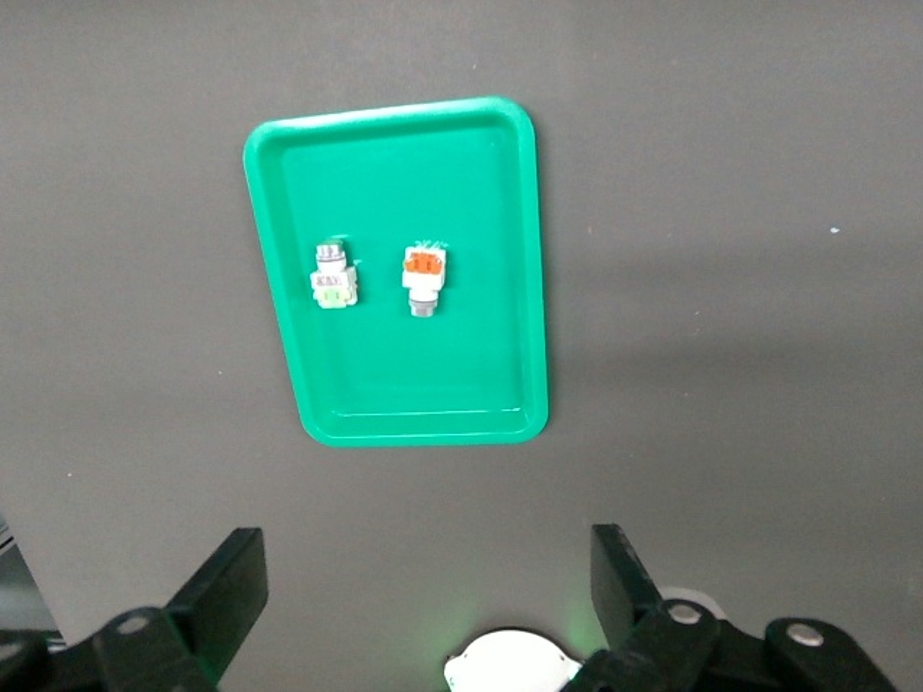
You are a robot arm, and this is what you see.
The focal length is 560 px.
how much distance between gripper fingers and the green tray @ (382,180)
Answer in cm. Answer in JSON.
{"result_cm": 43.2}
